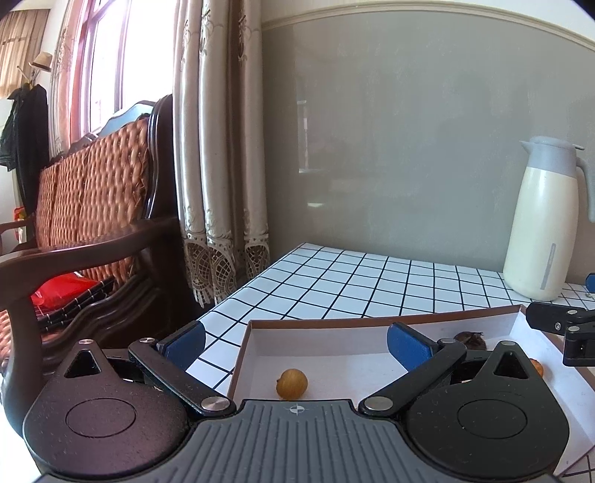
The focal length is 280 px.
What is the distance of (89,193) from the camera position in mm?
779

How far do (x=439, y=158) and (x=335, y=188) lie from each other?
0.23 meters

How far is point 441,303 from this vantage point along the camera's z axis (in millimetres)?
372

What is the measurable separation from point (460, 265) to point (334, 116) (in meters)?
0.41

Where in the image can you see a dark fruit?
(470,340)

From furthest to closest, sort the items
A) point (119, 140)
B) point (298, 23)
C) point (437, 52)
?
point (119, 140) → point (298, 23) → point (437, 52)

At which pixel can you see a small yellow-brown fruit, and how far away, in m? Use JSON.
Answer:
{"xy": [292, 383], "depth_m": 0.218}

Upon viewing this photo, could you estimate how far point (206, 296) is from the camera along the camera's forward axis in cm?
63.9

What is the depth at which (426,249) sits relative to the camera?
1.767 feet

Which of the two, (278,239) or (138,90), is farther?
(138,90)

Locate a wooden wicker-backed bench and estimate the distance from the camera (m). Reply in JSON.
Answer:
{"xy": [93, 223], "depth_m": 0.750}

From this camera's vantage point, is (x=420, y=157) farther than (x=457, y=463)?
Yes

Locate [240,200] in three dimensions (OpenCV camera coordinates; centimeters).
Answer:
(-12.4, -12.4, 59.7)

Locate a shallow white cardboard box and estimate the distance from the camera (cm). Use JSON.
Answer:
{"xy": [372, 323], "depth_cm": 26.8}

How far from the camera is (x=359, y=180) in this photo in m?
0.56

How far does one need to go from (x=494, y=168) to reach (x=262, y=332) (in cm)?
51.3

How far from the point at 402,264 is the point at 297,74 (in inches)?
18.73

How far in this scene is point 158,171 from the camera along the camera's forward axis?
2.007 feet

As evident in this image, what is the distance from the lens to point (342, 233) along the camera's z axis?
0.61 meters

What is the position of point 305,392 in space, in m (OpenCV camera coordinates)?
(0.008, 0.124, 0.232)

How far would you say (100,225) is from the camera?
71.4 centimetres
